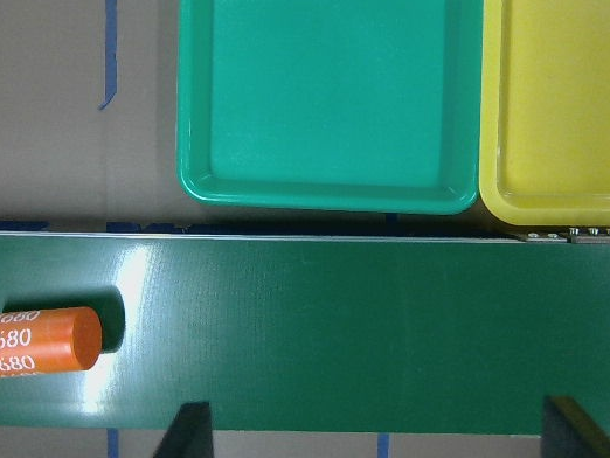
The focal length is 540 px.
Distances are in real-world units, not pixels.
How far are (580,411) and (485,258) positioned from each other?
277 millimetres

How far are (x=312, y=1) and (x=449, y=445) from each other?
40.8 centimetres

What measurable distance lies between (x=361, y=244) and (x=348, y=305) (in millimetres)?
47

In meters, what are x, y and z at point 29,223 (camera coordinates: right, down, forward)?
(-0.242, -0.005, 0.492)

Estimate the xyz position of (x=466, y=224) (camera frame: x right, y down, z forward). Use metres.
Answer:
(0.141, -0.004, 0.467)

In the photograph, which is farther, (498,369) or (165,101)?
(165,101)

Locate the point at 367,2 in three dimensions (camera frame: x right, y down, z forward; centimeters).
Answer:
(5.2, -19.0, 44.9)

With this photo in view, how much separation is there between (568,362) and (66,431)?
43.9 cm

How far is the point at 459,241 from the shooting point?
1.316 feet

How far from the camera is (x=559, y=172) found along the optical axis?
454 millimetres

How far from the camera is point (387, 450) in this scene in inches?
19.45

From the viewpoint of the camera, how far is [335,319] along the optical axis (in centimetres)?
41.1

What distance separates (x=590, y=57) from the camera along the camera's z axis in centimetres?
44.3

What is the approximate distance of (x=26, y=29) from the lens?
1.547 feet

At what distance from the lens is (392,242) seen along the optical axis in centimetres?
40.1

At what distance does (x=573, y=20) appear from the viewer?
44.1 centimetres

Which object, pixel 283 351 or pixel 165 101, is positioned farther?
pixel 165 101

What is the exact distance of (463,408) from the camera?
0.413m

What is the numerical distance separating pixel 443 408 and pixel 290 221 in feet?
0.643

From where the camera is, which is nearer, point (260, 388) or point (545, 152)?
point (260, 388)

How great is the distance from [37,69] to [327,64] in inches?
9.80
